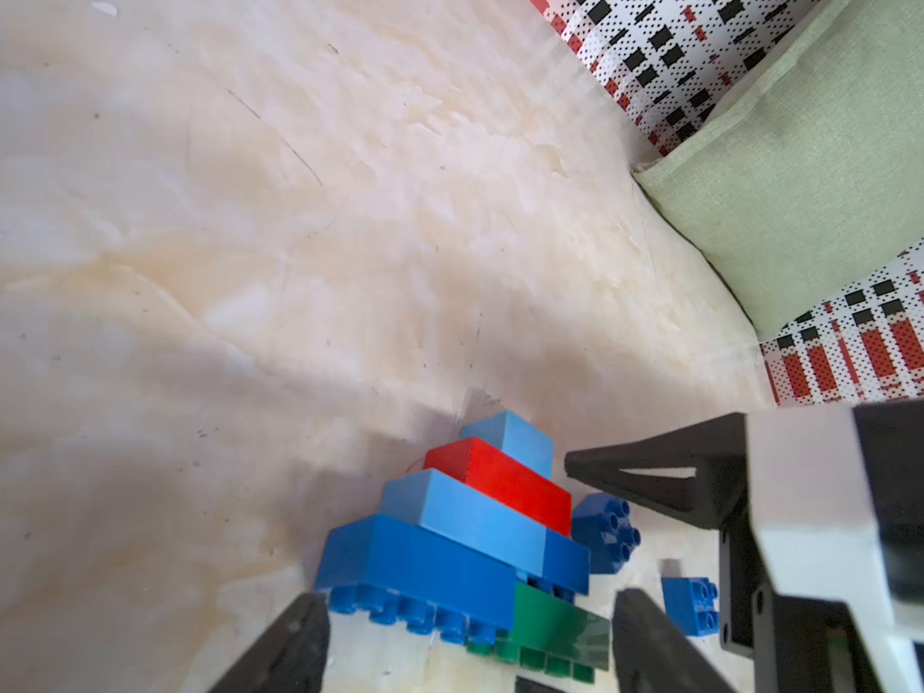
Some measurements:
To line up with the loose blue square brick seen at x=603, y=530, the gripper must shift right.
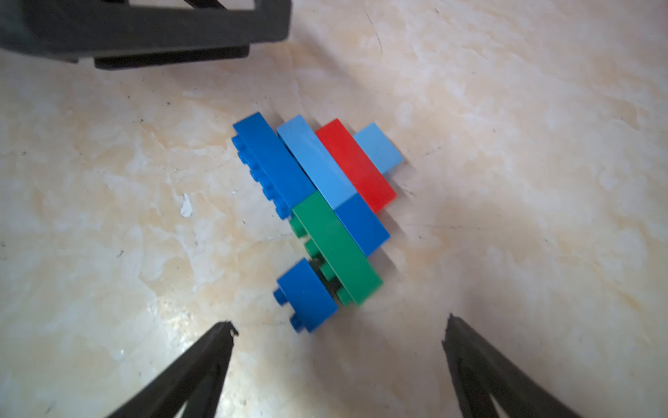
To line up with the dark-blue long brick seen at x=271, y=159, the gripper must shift left.
